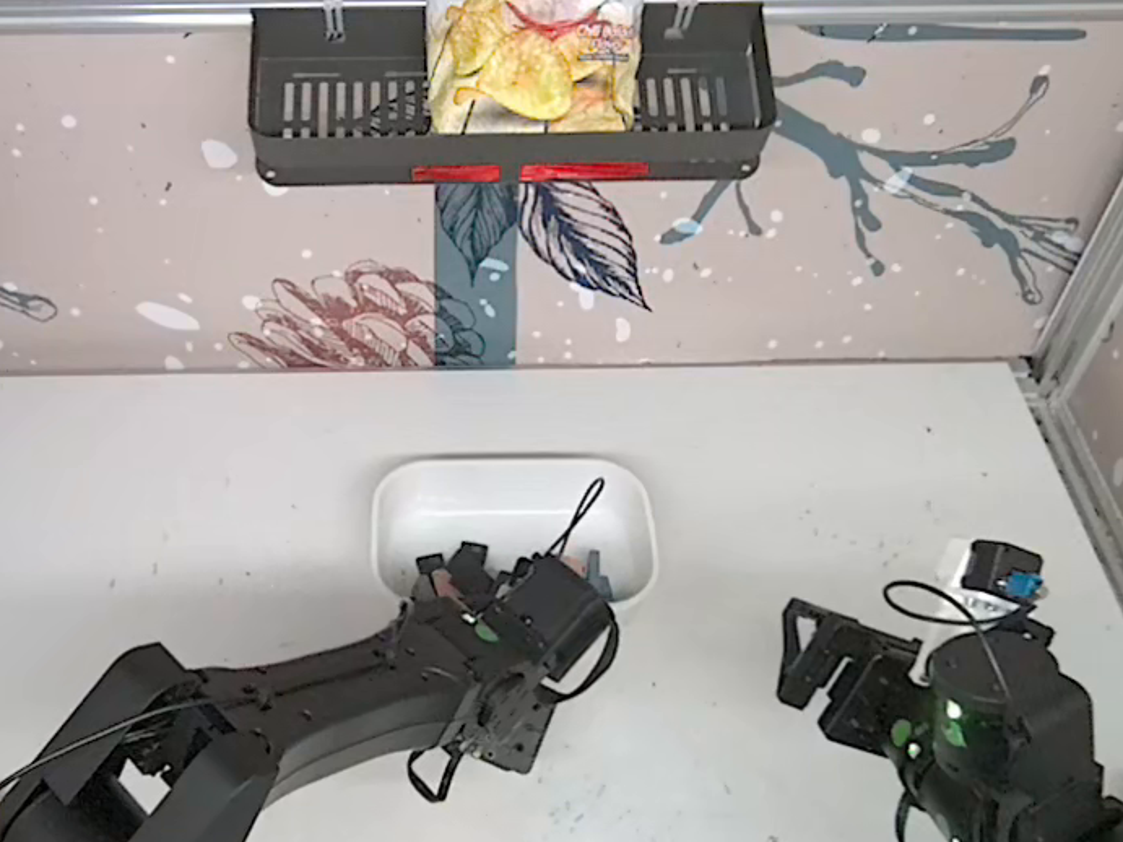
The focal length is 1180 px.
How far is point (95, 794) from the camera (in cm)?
53.1
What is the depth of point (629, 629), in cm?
102.7
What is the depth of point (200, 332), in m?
1.254
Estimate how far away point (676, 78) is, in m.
0.957
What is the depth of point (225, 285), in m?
1.207
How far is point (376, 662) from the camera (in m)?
0.626
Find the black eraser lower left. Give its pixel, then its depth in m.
(472, 568), 1.035 m
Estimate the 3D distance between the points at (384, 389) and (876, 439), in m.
0.509
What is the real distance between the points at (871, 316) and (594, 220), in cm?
32.1
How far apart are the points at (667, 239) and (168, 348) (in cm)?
53.1
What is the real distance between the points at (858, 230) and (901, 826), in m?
0.685
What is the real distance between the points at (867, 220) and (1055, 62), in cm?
20.9
